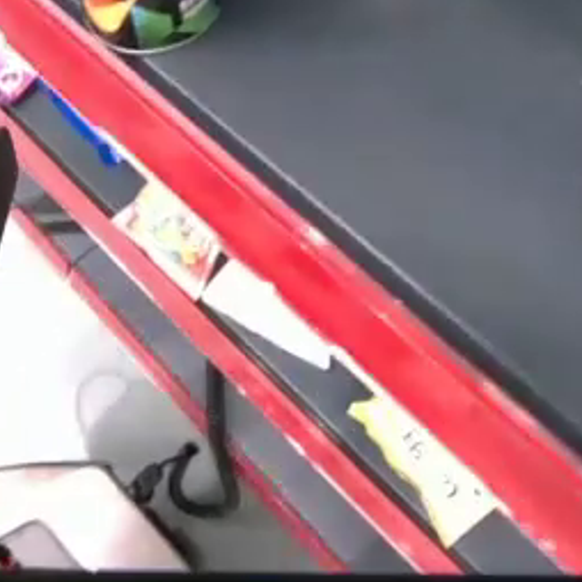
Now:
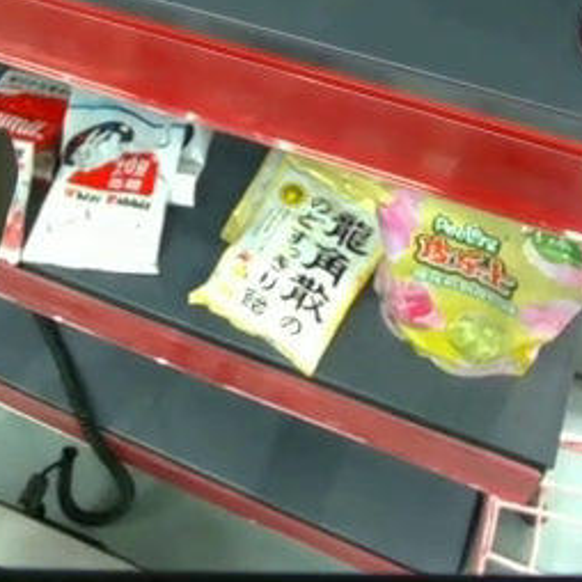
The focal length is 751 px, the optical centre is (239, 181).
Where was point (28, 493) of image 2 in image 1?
[142, 478]
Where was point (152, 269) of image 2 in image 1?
[320, 365]
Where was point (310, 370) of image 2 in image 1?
[449, 541]
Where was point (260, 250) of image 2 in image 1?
hidden
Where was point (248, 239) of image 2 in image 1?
hidden
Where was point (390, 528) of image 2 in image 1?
out of view
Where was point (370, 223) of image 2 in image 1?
hidden
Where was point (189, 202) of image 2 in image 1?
hidden
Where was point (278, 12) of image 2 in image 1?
[568, 375]
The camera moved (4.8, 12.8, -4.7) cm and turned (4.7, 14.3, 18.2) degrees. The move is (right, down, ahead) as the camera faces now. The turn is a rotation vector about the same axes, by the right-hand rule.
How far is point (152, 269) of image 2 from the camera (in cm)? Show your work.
Same point in image 1: (320, 365)
Lens distortion: small
With the camera's turn undone = (320, 365) rotated by (-4.7, -14.3, -18.2) degrees = (199, 424)
Parallax in y = 424 - 269 = 155 px
Pixels from centre = 424 - 181 = 243 px
Depth = (focal length · move down - pixels from centre · move ahead) / parallax = (751 · 12.8 - 243 · (-4.7)) / 155 = (9612.8 - (-1142.1)) / 155 = 10754.9 / 155 = 69.4 cm
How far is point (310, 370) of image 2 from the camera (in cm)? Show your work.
Same point in image 1: (449, 541)
Lens distortion: small
With the camera's turn undone = (449, 541) rotated by (-4.7, -14.3, -18.2) degrees = (372, 542)
Parallax in y = 542 - 370 = 172 px
Pixels from centre = 542 - 181 = 361 px
Depth = (focal length · move down - pixels from centre · move ahead) / parallax = (751 · 12.8 - 361 · (-4.7)) / 172 = (9612.8 - (-1696.7)) / 172 = 11309.5 / 172 = 65.8 cm
